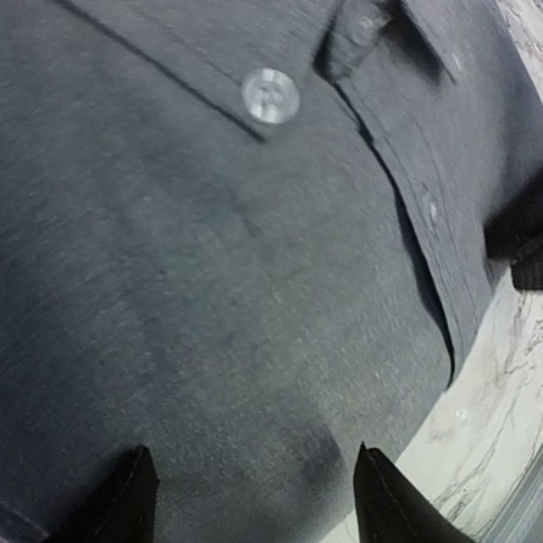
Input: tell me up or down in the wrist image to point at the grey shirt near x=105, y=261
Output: up
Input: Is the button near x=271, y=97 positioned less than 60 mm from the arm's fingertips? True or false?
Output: false
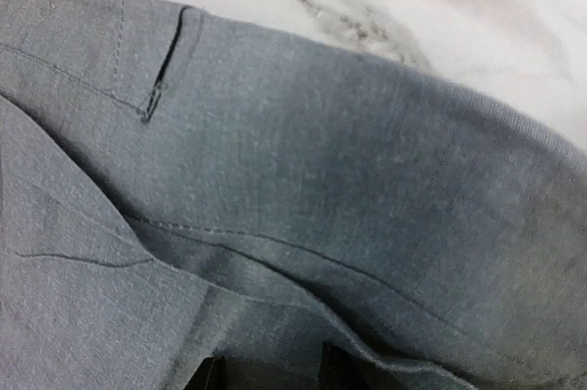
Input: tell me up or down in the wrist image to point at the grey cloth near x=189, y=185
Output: up
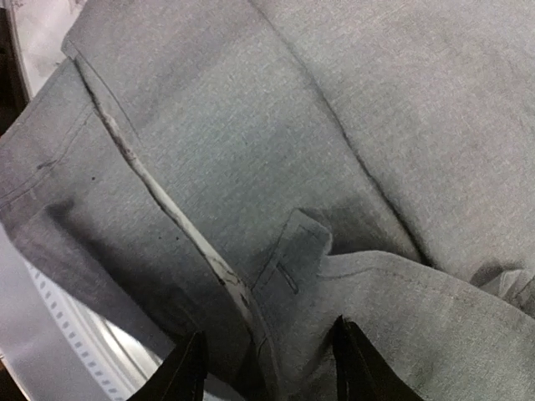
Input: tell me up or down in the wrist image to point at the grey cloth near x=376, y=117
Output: up
